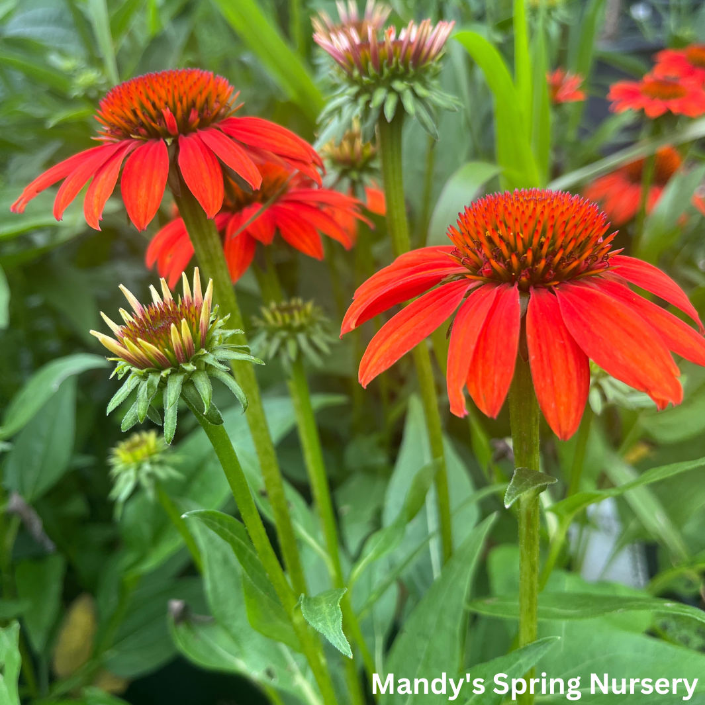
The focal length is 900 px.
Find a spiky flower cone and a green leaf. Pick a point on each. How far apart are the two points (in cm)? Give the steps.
Spiky flower cone: pixel (172, 355), depth ≈ 21.9 cm
Green leaf: pixel (505, 113), depth ≈ 32.5 cm
Gap in the image plane ≈ 13.2 cm
Depth gap = 32.5 - 21.9 = 10.6 cm
Straight-line distance = √(gap in the image plane² + depth gap²) = √(13.2² + 10.6²) = 16.9 cm
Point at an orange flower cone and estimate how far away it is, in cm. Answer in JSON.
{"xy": [169, 147], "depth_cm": 24.8}
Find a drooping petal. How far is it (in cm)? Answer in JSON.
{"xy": [555, 365], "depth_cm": 20.2}
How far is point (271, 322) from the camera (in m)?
0.311
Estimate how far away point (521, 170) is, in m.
0.342
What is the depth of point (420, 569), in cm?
36.7
